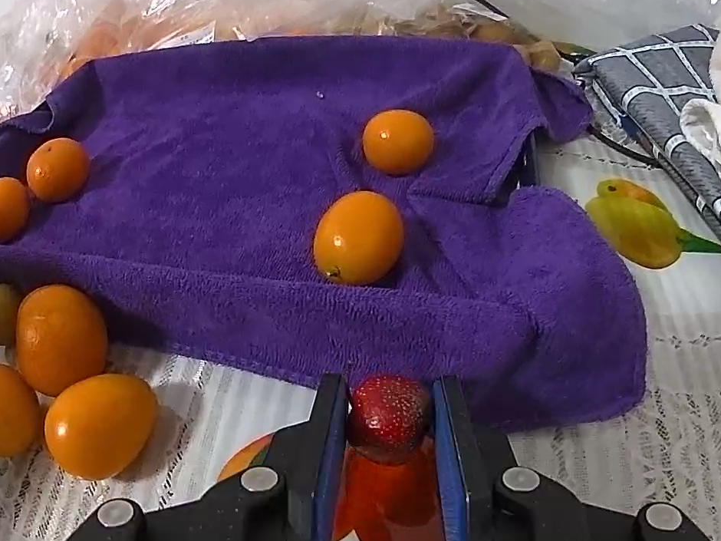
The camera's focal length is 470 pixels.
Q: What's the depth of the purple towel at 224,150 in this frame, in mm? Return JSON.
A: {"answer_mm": 244}
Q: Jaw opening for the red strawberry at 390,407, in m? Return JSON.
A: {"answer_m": 0.018}
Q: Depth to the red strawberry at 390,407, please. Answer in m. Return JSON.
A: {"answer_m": 0.101}
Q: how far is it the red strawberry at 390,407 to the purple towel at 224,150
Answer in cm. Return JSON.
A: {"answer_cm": 19.4}
